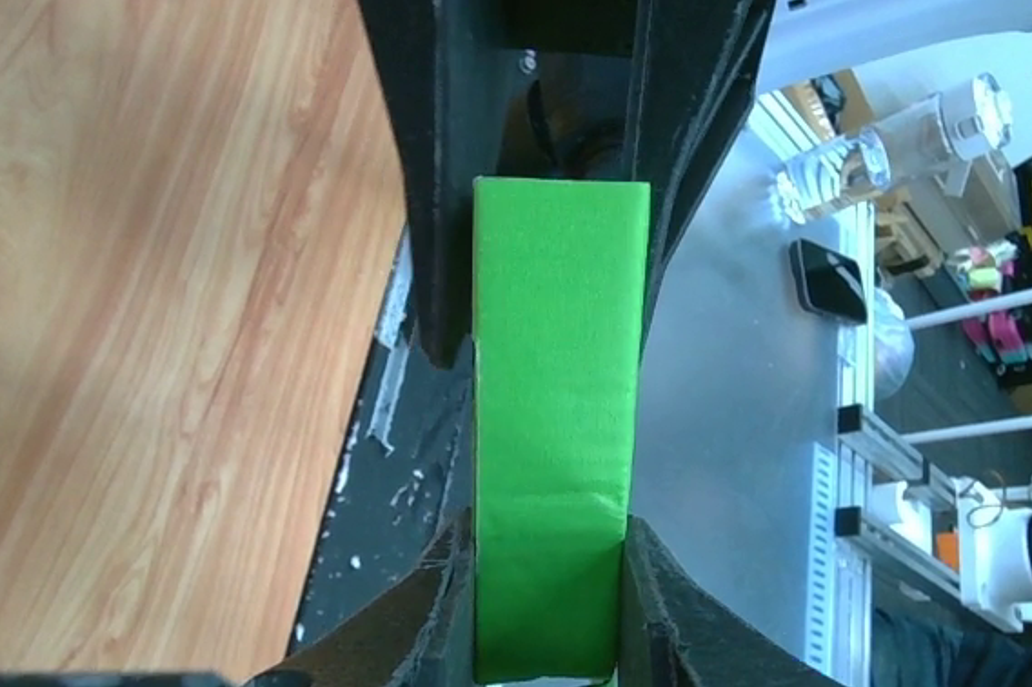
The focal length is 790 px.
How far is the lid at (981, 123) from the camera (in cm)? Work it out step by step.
Actual size ≈ 6.0 cm
Endpoints: (963, 85), (993, 149)
Apparent size = sqrt((993 - 963)^2 + (149 - 85)^2) = 71 px
Depth = focal length * actual size / apparent size = 790 * 6.0 / 71 = 66.8 cm
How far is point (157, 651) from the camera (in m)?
0.327
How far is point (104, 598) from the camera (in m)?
0.316
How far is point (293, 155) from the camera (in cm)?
41.1
